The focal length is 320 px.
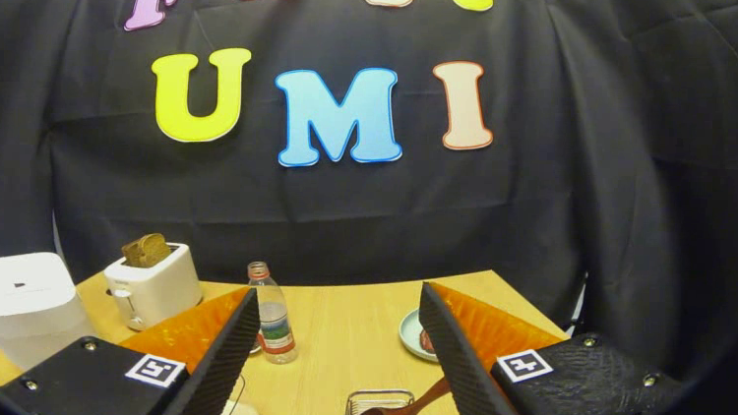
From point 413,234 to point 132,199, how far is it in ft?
2.996

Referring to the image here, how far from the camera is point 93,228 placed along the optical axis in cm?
81.6

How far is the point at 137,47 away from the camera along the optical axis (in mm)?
728

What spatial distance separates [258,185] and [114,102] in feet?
2.065

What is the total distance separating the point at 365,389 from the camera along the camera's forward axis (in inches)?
16.70

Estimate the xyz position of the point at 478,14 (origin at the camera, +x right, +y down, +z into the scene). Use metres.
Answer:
(0.401, -0.719, 0.837)

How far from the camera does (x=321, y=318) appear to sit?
0.654 meters

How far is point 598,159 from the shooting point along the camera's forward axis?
2.547 ft

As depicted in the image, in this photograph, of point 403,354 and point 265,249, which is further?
point 265,249

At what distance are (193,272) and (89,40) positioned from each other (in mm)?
1106

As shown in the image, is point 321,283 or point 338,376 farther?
point 321,283

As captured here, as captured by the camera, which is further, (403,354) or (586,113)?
(586,113)

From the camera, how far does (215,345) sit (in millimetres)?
89

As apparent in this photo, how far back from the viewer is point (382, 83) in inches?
33.96

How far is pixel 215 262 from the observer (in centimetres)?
90.2

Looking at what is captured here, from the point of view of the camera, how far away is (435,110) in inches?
34.70

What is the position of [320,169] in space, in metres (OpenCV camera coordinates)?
(-0.139, -0.122, 0.890)

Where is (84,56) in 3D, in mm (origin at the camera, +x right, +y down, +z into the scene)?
(-1091, -603, 690)

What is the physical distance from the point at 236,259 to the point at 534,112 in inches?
42.80

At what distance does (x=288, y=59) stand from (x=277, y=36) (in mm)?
100

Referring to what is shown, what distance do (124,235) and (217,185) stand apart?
431mm
